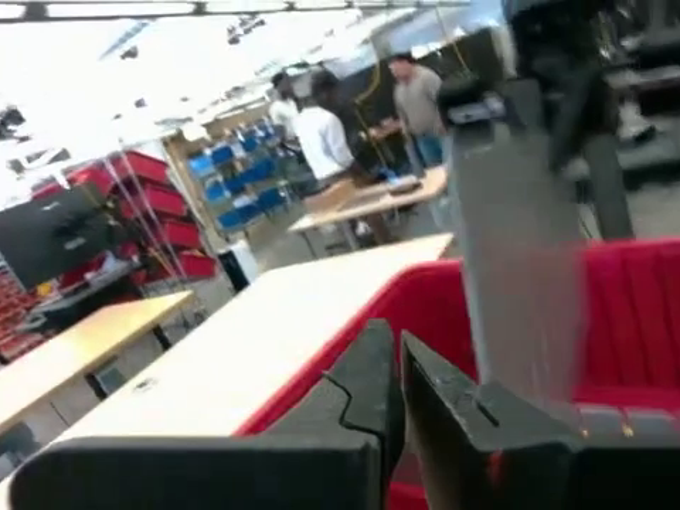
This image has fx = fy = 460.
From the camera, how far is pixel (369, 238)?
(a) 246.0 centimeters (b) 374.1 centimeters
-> b
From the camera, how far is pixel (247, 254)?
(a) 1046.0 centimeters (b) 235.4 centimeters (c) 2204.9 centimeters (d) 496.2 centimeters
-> b
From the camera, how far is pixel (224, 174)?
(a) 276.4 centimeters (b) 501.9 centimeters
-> b
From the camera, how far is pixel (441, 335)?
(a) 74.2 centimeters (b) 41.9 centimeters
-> a
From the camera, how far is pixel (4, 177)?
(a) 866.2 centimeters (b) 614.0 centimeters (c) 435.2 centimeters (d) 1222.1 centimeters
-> c
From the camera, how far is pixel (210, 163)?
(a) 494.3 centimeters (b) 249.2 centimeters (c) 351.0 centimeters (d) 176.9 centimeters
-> a
